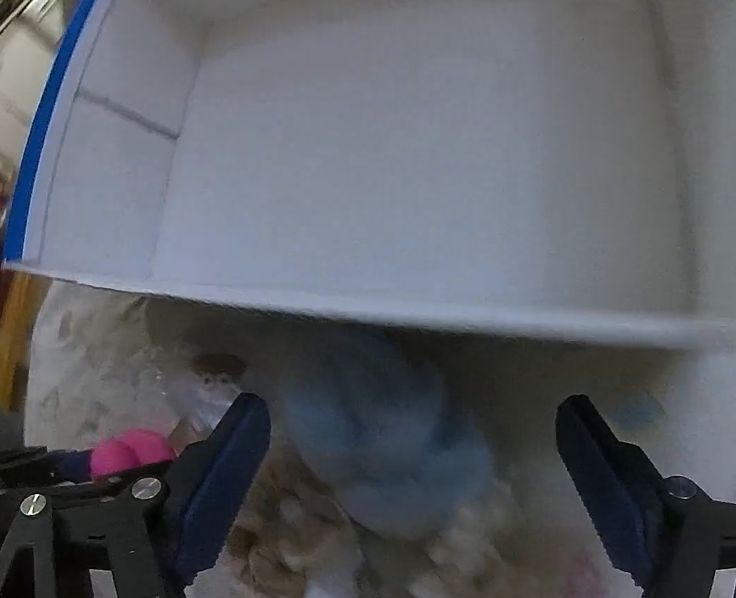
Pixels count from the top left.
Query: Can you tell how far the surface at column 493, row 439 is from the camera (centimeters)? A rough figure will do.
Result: 16 cm
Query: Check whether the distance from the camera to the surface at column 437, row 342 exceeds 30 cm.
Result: No
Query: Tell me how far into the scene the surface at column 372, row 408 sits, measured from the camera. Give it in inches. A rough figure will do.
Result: 5 in
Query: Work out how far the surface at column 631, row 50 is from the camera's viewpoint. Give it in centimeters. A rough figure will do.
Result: 16 cm
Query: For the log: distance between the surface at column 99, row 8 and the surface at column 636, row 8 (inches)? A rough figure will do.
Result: 13 in
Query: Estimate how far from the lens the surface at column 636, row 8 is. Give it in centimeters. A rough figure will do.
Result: 16 cm
